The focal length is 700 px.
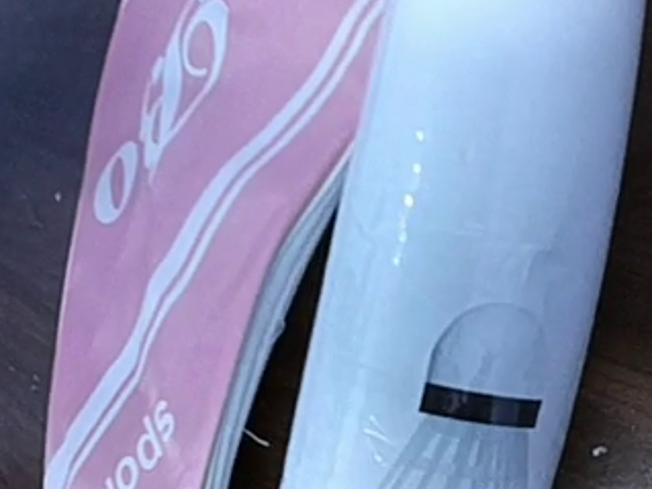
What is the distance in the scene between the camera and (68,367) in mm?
286

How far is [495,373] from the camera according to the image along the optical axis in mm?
134

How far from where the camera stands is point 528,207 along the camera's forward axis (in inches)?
5.32

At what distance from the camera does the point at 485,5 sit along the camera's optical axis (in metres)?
0.14

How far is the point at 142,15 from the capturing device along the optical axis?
289 mm

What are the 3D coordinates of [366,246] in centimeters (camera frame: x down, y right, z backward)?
(0.0, 0.9, -14.6)

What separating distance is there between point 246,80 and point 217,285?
0.233ft

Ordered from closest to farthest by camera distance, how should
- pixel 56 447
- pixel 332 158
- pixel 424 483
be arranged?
1. pixel 424 483
2. pixel 332 158
3. pixel 56 447

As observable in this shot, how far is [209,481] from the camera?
207 millimetres

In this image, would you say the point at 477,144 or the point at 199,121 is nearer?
the point at 477,144

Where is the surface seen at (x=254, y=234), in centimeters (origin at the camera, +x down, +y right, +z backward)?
(-0.3, -2.2, -21.0)

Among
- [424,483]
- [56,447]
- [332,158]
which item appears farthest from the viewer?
[56,447]

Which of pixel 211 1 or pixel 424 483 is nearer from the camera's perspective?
pixel 424 483

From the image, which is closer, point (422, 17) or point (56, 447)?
point (422, 17)

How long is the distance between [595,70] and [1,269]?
34.2 cm

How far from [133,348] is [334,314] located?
122mm

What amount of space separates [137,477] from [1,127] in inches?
10.40

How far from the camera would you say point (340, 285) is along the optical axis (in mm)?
152

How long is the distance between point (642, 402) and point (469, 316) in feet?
0.22

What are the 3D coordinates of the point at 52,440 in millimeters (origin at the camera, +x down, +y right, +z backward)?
(87, -122, -283)

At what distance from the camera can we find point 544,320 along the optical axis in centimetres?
13.5

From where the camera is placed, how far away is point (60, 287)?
0.33 metres

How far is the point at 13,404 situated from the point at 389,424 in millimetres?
283
